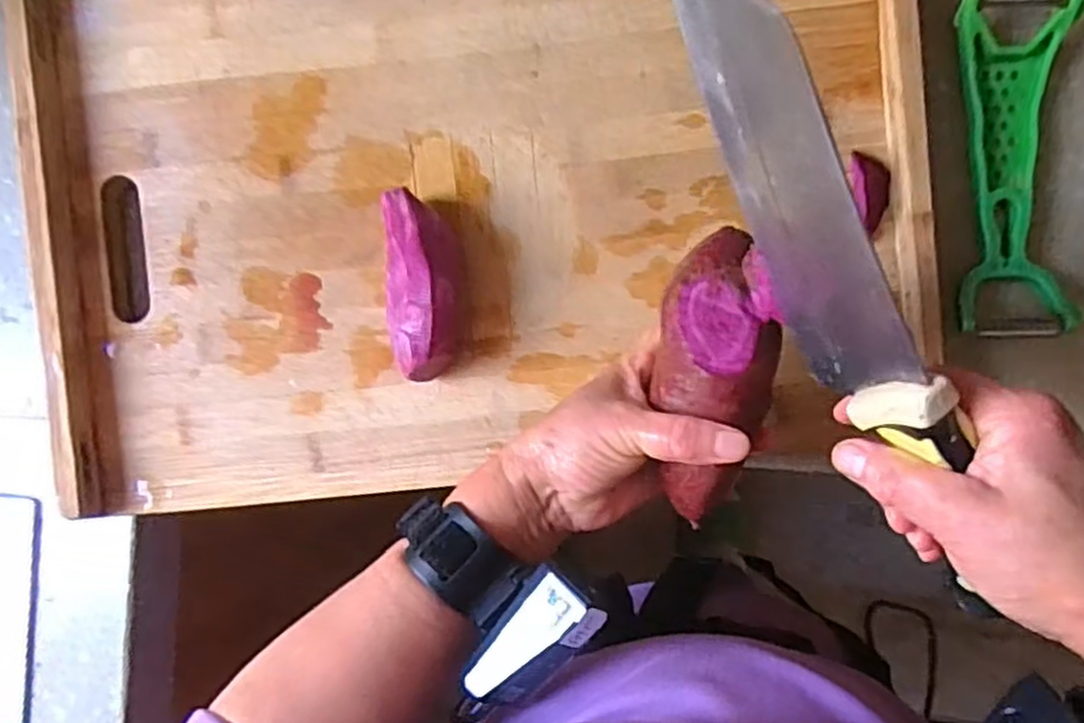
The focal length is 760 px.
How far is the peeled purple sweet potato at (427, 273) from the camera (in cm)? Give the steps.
Edge pixels: (409, 190), (416, 382)
True size ≈ 10.4 cm
Size in the image = √((416 - 409)² + (382 - 190)²) = 192 px
Distance = focal length × true size / size in the image = 760 × 10.4 / 192 = 41.2 cm
